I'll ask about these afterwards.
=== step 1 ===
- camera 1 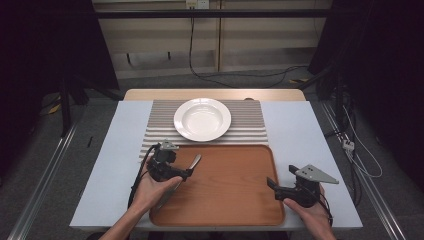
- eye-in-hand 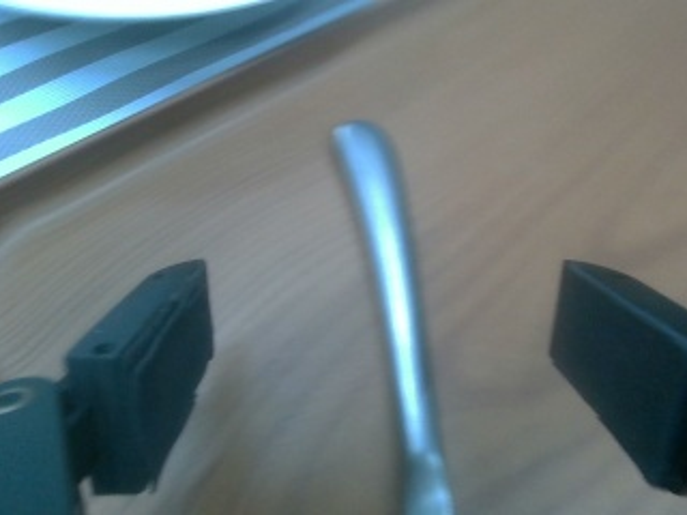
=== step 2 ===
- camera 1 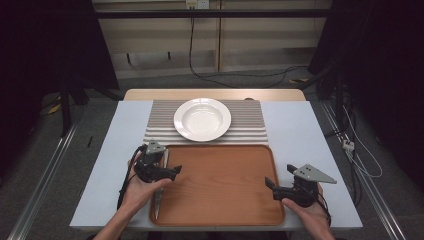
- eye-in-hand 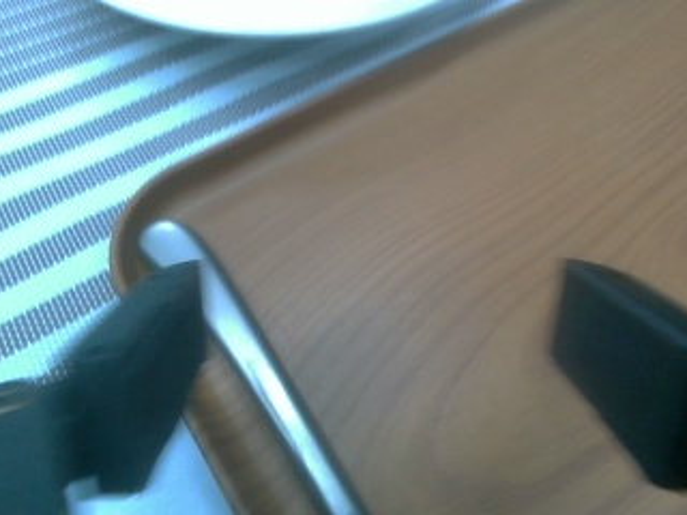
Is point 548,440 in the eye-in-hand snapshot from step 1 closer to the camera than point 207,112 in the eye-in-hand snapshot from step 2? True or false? True
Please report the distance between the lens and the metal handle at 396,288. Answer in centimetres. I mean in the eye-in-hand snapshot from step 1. 14.2 cm
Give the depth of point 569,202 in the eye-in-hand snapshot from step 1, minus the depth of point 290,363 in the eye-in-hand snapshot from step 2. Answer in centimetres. 2.6 cm
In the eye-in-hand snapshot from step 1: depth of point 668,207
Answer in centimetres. 17.0 cm
